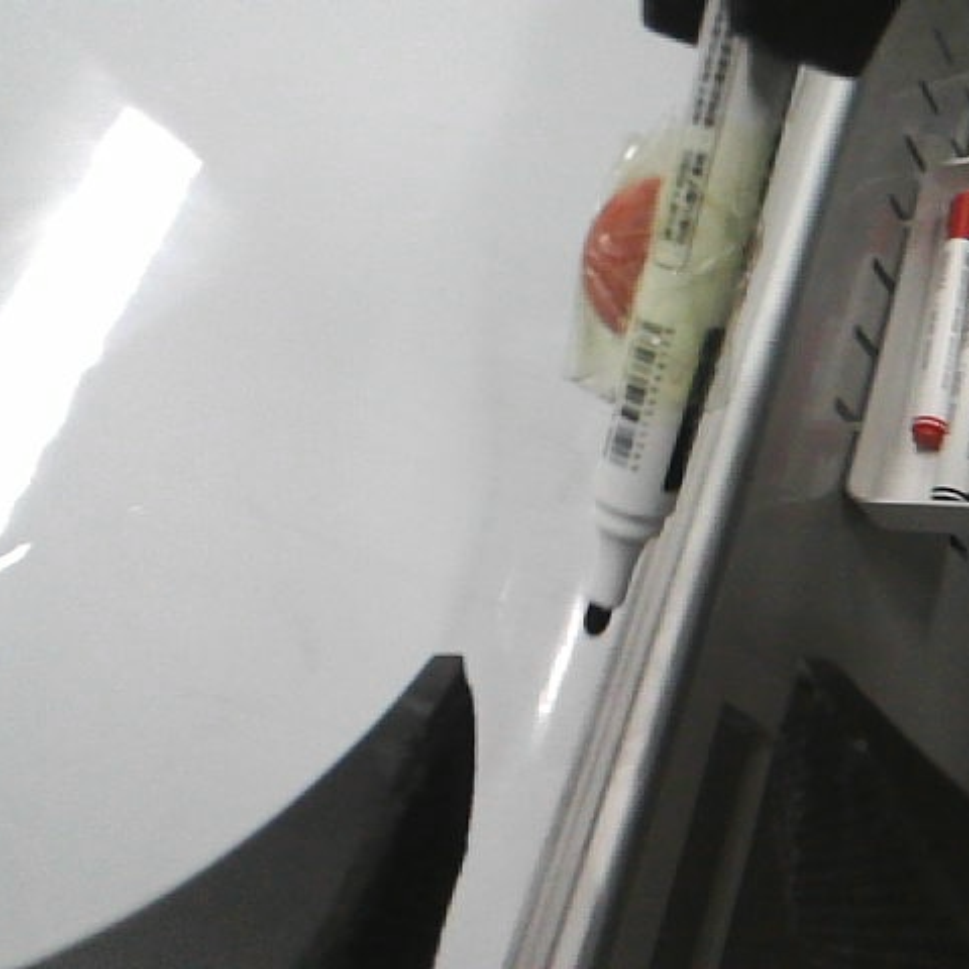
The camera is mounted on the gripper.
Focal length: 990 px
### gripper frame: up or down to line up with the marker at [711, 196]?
up

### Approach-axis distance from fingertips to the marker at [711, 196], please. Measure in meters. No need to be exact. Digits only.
0.05

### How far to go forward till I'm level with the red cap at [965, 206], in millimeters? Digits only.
411

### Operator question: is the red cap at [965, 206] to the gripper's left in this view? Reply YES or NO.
NO

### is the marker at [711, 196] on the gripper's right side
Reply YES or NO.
YES

